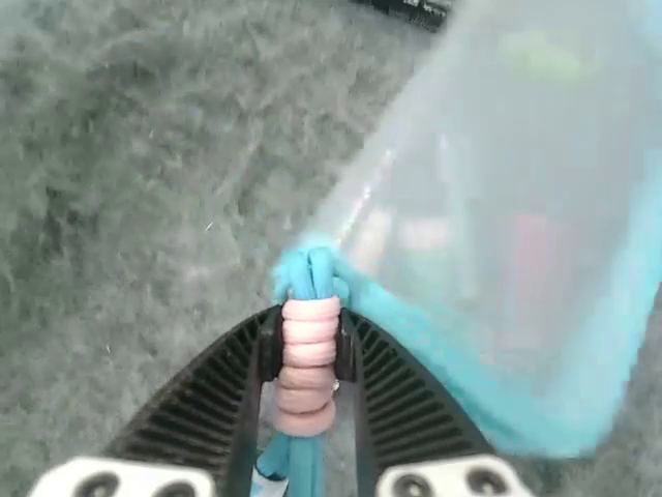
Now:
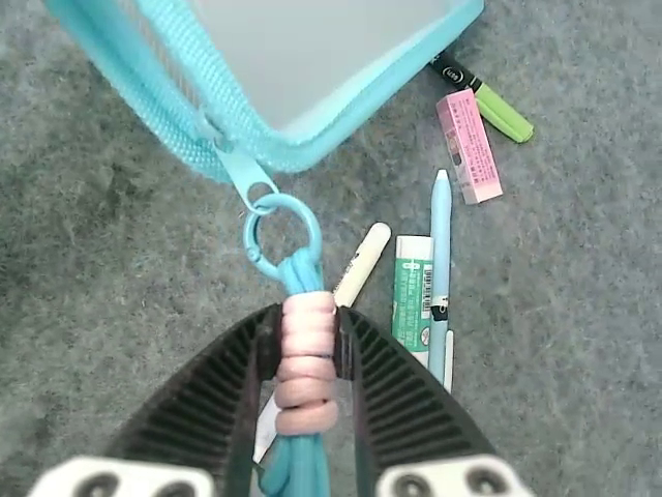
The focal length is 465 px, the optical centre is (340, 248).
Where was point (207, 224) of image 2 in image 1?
[170, 242]
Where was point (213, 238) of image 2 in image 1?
[180, 258]
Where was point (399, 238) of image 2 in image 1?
[403, 225]
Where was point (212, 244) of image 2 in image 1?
[180, 266]
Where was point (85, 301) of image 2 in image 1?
[39, 356]
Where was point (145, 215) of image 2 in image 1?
[94, 243]
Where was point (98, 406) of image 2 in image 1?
hidden
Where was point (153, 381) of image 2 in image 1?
hidden
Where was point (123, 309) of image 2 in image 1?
[85, 358]
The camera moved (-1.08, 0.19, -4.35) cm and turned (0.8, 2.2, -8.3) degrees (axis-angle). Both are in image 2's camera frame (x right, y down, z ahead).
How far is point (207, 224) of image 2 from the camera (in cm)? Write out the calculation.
Match in image 1: (170, 242)
Lens distortion: small
With the camera's turn undone = (170, 242) rotated by (-0.8, -2.2, 8.3) degrees = (152, 222)
Shift in x = 152 - 207 = -55 px
Pixels from centre = 152 - 340 = -188 px
Depth = (focal length · move right - pixels from centre · move ahead) / shift = (465 · (-1.08) - (-188) · (-4.35)) / (-55) = (-502.2 - 817.8) / (-55) = -1320 / (-55) = 24.0 cm
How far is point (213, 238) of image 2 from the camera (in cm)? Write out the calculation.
Match in image 1: (180, 258)
Lens distortion: small
With the camera's turn undone = (180, 258) rotated by (-0.8, -2.2, 8.3) degrees = (160, 240)
Shift in x = 160 - 213 = -53 px
Pixels from centre = 160 - 340 = -180 px
Depth = (focal length · move right - pixels from centre · move ahead) / shift = (465 · (-1.08) - (-180) · (-4.35)) / (-53) = (-502.2 - 783) / (-53) = -1285.2 / (-53) = 24.2 cm
